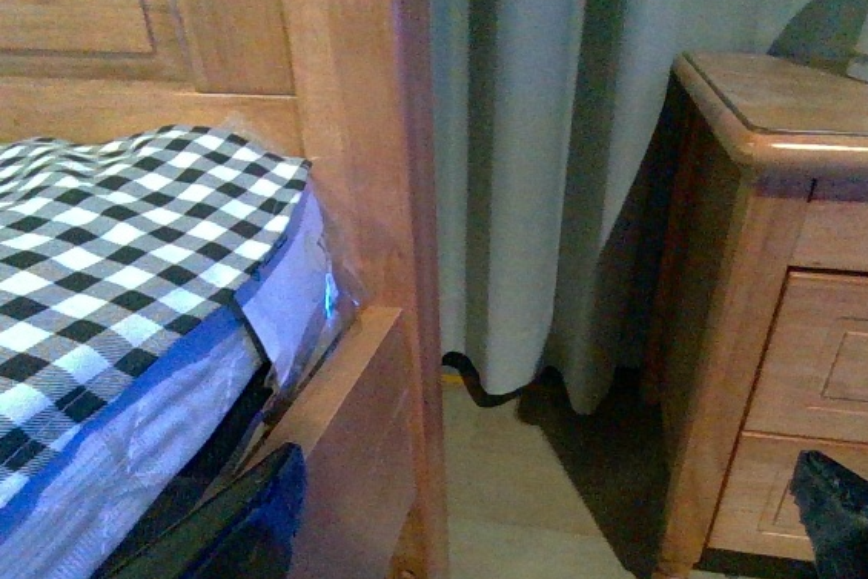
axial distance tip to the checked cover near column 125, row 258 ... 13.6 cm
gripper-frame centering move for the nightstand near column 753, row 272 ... right by 17.1 cm, then down by 9.8 cm
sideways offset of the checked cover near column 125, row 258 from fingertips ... left by 14.6 cm
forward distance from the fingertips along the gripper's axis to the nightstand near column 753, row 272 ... 30.7 cm
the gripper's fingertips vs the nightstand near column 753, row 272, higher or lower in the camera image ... lower
